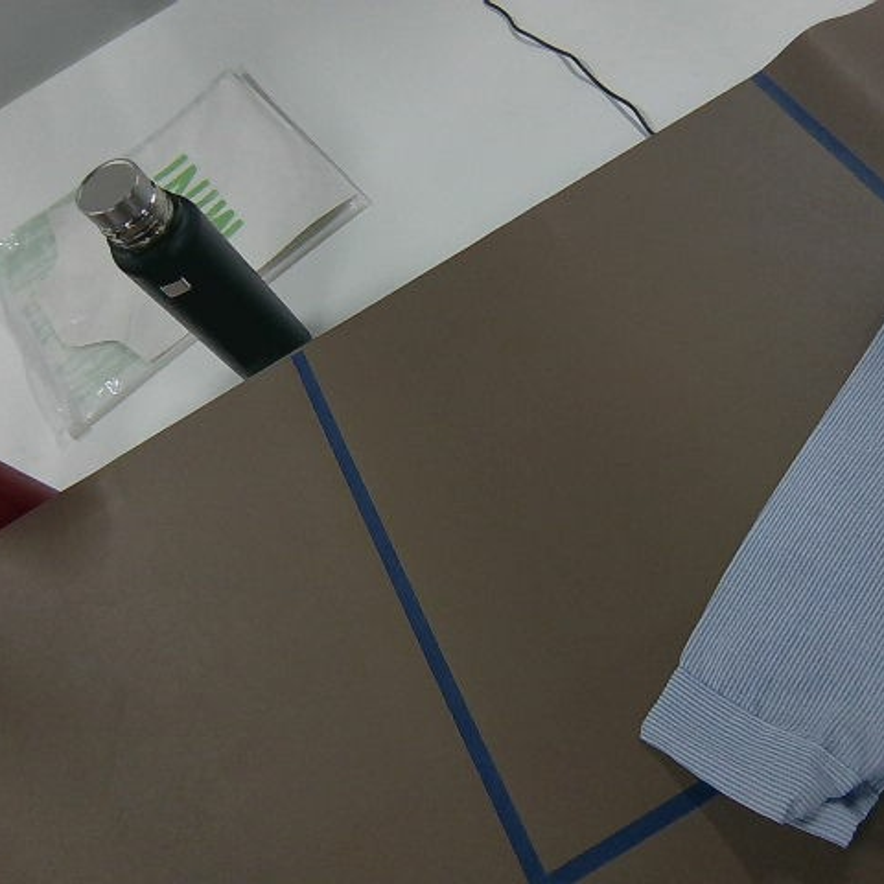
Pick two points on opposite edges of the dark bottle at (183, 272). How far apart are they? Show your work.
Real size ≈ 7.0 cm
Opposite edges: (157, 299), (222, 234)
Apparent size = sqrt((222 - 157)^2 + (299 - 234)^2) = 92 px
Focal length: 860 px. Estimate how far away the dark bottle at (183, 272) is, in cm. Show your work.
Depth = focal length * real size / apparent size = 860 * 7.0 / 92 = 65.4 cm
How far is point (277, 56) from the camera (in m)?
0.964
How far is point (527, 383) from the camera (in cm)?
57.2
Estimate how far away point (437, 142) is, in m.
0.847
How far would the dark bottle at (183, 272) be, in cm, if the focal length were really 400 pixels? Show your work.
Depth = focal length * real size / apparent size = 400 * 7.0 / 92 = 30.4 cm
